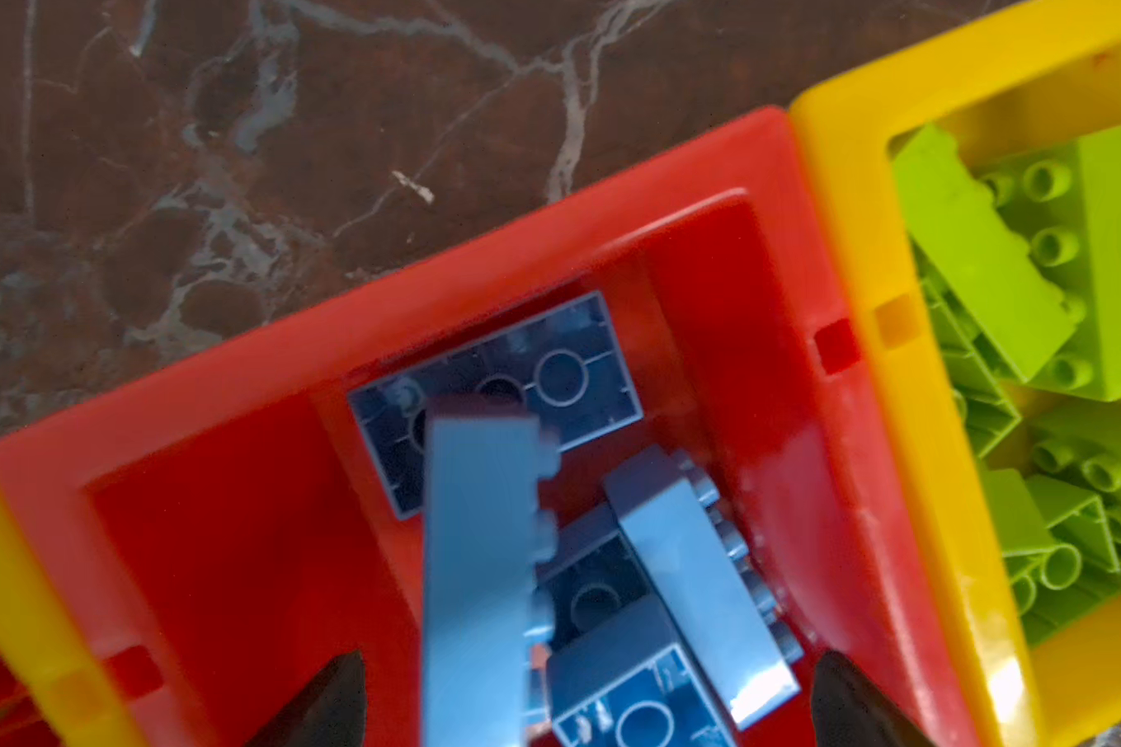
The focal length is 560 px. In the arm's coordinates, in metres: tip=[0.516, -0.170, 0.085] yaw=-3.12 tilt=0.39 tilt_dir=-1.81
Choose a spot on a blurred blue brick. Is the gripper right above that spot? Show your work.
Blurred blue brick: pixel (477, 588)
Spot straight below the gripper: (562, 569)
Offset right in the picture ≈ -0.019 m
Offset up in the picture ≈ 0.010 m (measured in the arm's xy plane; from this camera angle, the point appears below the landing spot)
Picture right, in the arm's axes = (cos(yaw), sin(yaw)) = (cos(-3.12), sin(-3.12)) = (-1.000, -0.022)
Picture up, in the arm's axes = (-sin(yaw), cos(yaw)) = (0.022, -1.000)
Move = offset right · picture right + offset up · picture up = -0.019 · (-1.000, -0.022) + 0.010 · (0.022, -1.000) = (0.019, -0.010) m
New position = tip + move = (0.516, -0.170) + (0.019, -0.010) = (0.535, -0.180) m
Distance to move = √(0.019² + (-0.010)²) = 0.021 m
Lined up (within 0.02 m)? 0.021 ≥ 0.02, so no
